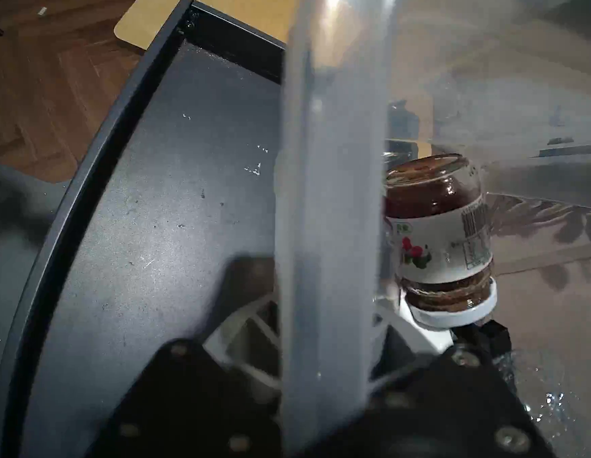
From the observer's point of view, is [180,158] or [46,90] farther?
[46,90]

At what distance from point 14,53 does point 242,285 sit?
4.363ft

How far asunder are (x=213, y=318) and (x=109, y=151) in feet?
0.639

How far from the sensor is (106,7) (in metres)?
1.148

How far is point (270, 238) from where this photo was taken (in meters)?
0.388

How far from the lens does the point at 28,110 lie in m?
0.984

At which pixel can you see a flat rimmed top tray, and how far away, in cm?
[174, 212], 35.0 cm

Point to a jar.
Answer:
(437,236)

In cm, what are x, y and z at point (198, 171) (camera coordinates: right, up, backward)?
(-11.0, 6.3, -37.0)

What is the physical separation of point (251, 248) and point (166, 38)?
0.251 m

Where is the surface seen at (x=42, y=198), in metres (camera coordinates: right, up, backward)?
(-0.739, 0.079, -0.907)

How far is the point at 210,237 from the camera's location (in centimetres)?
36.1

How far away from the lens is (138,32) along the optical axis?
1.471 feet

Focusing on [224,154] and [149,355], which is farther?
[224,154]

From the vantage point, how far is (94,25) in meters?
1.119

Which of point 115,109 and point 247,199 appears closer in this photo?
point 115,109

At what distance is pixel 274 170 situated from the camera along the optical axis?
39.5 centimetres

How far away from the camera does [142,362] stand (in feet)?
1.015

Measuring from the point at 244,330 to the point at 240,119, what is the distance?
0.358 meters
